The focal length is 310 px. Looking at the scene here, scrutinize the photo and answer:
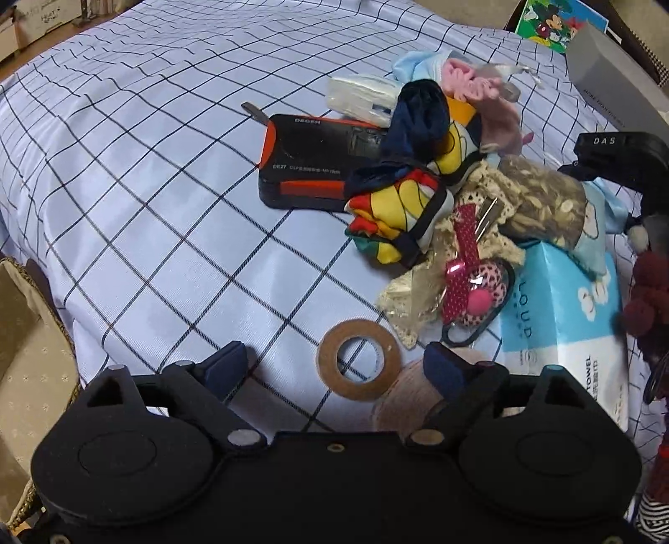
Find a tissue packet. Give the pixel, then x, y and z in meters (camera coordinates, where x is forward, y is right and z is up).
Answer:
(359, 96), at (0.191, 0.015, 0.121)

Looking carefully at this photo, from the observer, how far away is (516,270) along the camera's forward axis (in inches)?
6.44

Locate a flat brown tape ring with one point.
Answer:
[359,359]

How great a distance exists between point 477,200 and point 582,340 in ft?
0.34

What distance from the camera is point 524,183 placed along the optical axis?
0.530 feet

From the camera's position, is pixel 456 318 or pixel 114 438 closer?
pixel 114 438

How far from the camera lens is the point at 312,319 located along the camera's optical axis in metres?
0.17

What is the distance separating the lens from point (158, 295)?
0.16 metres

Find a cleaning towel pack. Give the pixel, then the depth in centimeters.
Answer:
[564,334], 13.7 centimeters

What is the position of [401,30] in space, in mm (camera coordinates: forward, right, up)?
(395, 105, 400)

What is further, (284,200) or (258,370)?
(284,200)

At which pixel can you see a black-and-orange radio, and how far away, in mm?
(314,163), 173 mm

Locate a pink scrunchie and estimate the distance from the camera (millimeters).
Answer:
[472, 79], 140 millimeters

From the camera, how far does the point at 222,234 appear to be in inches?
6.95

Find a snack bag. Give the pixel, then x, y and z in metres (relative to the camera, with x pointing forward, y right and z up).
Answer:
[543,205], at (0.156, 0.124, 0.041)

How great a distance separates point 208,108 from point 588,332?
0.32 metres

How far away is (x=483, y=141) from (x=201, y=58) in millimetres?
293

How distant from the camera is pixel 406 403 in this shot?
148mm

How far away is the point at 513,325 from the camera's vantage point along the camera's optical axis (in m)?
0.17

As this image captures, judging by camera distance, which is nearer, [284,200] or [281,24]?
[284,200]

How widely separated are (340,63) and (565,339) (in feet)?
1.07

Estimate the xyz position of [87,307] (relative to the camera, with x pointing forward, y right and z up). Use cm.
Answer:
(14.5, -15.3, -2.1)

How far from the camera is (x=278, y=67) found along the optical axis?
262 mm
